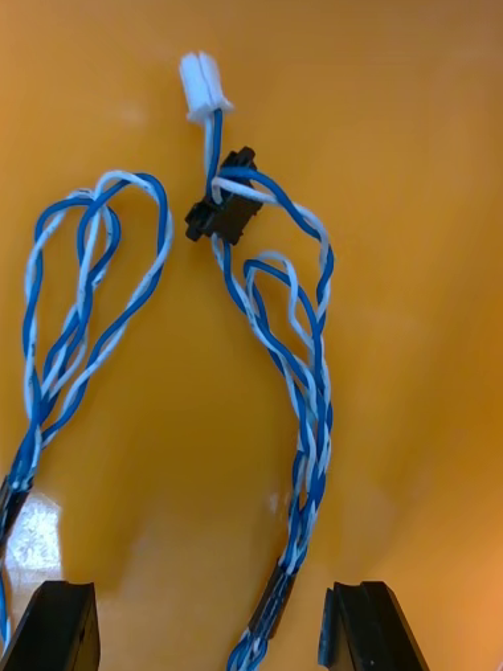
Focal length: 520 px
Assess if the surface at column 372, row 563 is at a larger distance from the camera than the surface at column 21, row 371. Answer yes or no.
yes

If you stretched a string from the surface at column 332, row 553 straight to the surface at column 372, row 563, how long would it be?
roughly 0.9 centimetres

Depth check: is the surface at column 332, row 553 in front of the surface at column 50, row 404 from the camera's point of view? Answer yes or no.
no

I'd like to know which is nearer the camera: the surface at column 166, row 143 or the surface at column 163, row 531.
the surface at column 166, row 143

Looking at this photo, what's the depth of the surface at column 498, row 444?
roughly 10.7 centimetres

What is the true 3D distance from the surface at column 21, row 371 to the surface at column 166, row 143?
roughly 4.6 centimetres

